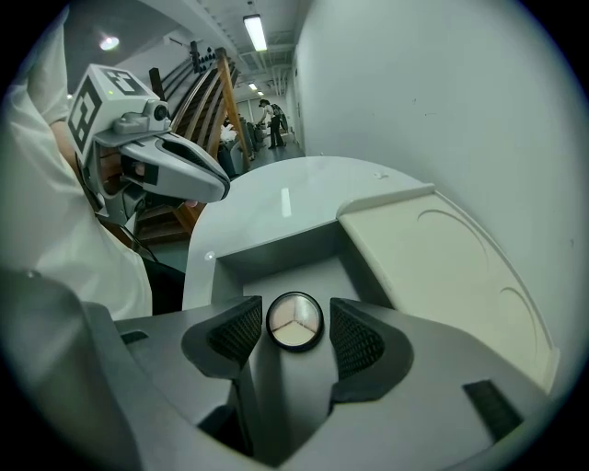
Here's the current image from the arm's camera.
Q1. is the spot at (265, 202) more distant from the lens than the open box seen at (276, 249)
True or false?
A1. True.

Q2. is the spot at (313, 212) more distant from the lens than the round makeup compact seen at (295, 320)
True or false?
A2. True.

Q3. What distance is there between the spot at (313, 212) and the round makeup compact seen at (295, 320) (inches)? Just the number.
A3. 7

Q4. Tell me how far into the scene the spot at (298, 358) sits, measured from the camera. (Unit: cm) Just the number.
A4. 9

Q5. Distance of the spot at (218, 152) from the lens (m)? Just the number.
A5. 1.69

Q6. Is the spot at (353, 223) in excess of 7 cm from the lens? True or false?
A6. True.

